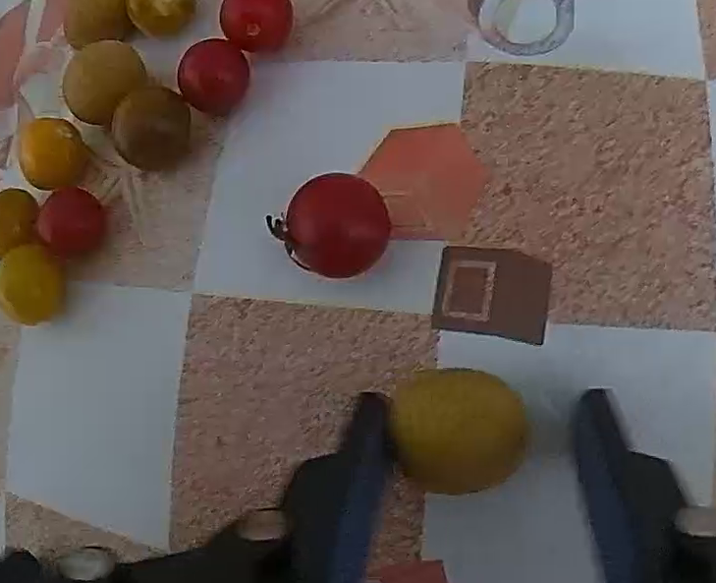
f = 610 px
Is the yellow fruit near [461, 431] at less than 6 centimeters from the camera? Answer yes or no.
No
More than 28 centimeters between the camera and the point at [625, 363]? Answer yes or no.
No
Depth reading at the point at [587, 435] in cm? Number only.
10.4
